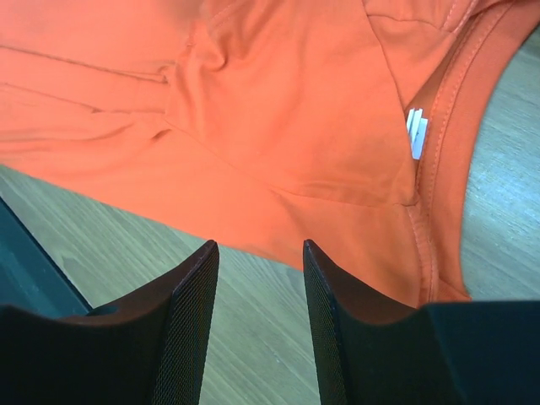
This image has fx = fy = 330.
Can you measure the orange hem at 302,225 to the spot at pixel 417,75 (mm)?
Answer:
Roughly 120 millimetres.
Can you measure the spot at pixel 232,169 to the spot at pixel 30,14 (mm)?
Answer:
Roughly 326 millimetres.
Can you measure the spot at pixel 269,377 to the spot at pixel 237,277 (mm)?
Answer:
Roughly 85 millimetres.
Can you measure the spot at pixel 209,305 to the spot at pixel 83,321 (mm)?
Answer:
Roughly 70 millimetres.
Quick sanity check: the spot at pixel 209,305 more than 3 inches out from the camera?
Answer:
Yep.
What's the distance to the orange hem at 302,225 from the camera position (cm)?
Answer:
Roughly 23.6 centimetres.
